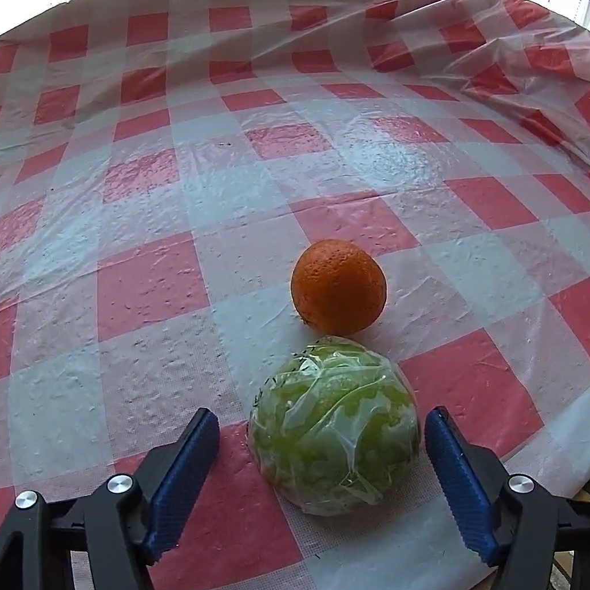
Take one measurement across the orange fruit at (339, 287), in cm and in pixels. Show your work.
Physical size ≈ 3.6 cm
Endpoints: (291, 279), (386, 295)
Size in pixels = √((386 − 291)² + (295 − 279)²) = 96 px
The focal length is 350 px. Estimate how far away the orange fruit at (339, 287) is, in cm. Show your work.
Depth = focal length × physical size ÷ size in pixels = 350 × 3.6 ÷ 96 = 13.1 cm
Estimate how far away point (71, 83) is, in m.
0.268
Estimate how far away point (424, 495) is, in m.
0.112
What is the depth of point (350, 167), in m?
0.223
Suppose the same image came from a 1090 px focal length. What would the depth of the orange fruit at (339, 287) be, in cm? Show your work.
Depth = focal length × physical size ÷ size in pixels = 1090 × 3.6 ÷ 96 = 40.9 cm
